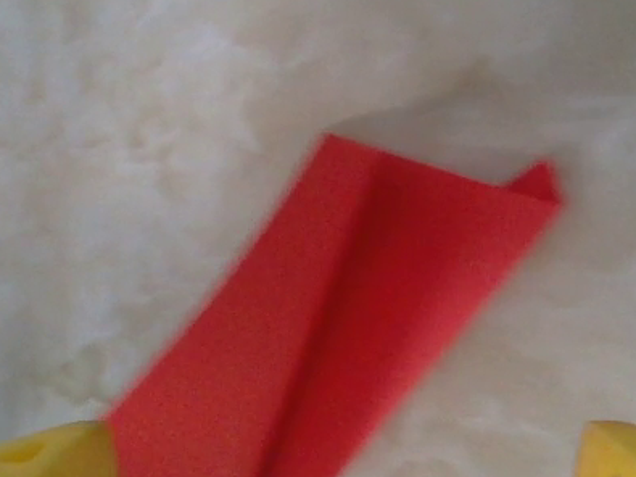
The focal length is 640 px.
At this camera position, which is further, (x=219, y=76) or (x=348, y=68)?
(x=219, y=76)

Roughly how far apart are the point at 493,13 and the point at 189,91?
126mm

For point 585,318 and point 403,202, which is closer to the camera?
point 585,318

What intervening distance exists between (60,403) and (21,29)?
0.197 meters

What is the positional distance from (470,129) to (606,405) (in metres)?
0.074

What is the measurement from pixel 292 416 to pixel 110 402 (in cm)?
11.7

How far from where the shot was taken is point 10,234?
346 millimetres

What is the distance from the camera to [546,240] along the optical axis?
150mm

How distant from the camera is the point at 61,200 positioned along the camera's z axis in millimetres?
308

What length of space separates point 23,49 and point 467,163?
275 millimetres

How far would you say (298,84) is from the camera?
20.4 centimetres

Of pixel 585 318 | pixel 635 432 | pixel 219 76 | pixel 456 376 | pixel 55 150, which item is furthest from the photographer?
pixel 55 150

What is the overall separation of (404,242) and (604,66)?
6.7 centimetres

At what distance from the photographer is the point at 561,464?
0.485 ft

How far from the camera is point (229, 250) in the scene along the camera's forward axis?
22.7 cm

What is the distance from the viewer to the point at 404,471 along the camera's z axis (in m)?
0.177

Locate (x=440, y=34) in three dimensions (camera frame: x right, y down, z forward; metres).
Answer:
(0.033, -0.056, 0.169)

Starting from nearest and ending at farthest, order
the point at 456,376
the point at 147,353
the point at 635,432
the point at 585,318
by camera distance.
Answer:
the point at 635,432
the point at 585,318
the point at 456,376
the point at 147,353

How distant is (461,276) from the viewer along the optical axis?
0.536 feet

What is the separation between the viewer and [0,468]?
78 mm

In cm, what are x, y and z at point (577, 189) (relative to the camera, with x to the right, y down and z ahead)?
(6.1, -1.1, 14.5)

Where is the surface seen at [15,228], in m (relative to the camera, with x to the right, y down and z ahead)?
(-0.161, -0.006, 0.342)

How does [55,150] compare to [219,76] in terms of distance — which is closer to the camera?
[219,76]
